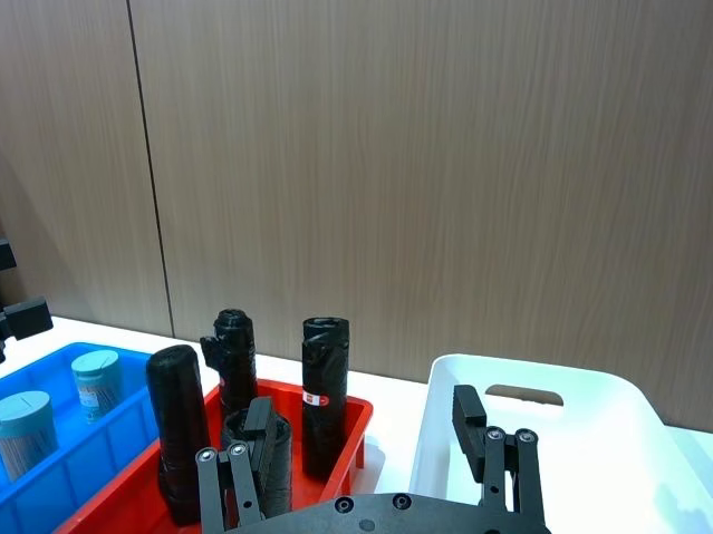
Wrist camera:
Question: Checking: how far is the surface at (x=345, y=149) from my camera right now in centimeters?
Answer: About 55.6 cm.

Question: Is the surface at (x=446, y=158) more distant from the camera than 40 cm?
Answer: Yes.

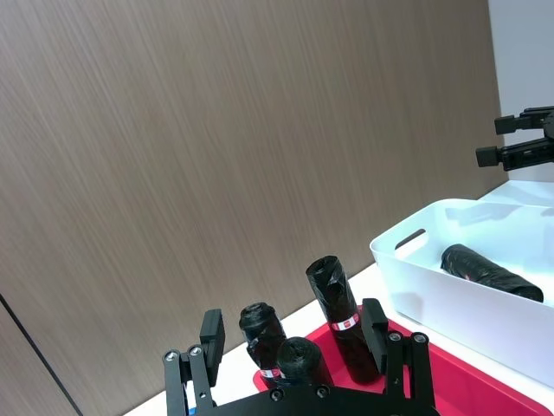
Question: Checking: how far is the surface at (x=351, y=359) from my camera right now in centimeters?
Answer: About 41.1 cm.

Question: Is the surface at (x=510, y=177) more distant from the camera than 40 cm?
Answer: Yes.

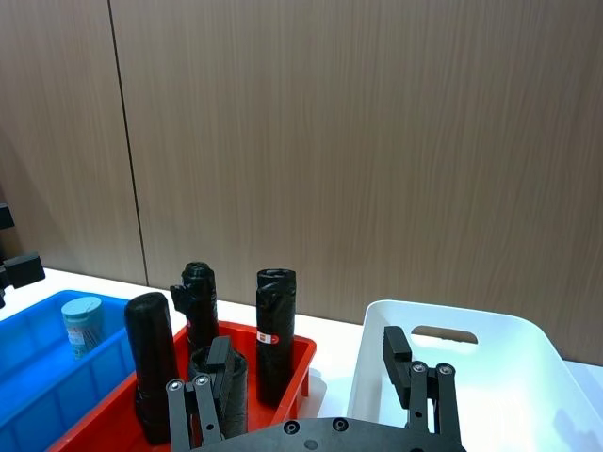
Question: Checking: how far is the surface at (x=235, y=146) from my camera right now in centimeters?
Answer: About 59.6 cm.

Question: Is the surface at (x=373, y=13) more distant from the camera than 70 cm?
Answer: No.

